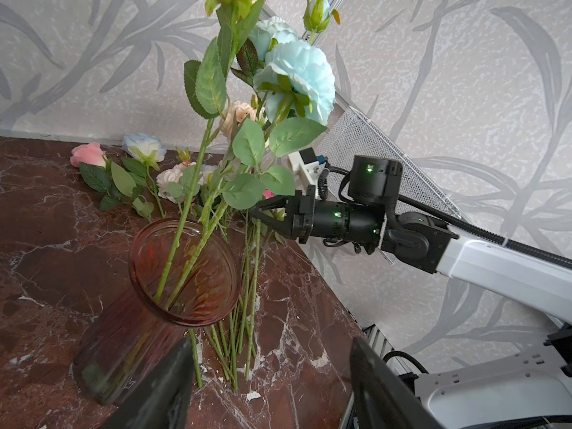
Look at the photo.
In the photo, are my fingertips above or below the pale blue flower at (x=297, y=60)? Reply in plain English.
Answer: In the photo, the fingertips are below the pale blue flower at (x=297, y=60).
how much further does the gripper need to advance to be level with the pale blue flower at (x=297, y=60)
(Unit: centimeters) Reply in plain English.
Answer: The forward distance from the fingertips along the gripper's pointing direction to the pale blue flower at (x=297, y=60) is 16.2 centimetres.
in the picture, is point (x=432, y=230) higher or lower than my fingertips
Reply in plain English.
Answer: In the picture, point (x=432, y=230) appears higher than the fingertips.
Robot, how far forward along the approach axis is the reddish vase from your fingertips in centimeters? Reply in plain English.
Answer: Projected onto the approach axis, the distance from the fingertips to the reddish vase comes to 8.8 centimetres.
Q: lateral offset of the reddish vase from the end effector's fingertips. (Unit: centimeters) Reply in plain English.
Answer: The side-to-side move that centers the gripper on the reddish vase is 12.5 centimetres to the left.
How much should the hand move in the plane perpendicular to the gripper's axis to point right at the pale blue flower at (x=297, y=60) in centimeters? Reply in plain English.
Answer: Depth aside, aligning with the pale blue flower at (x=297, y=60) needs a move of 2.1 centimetres to the right and 10.4 centimetres up.
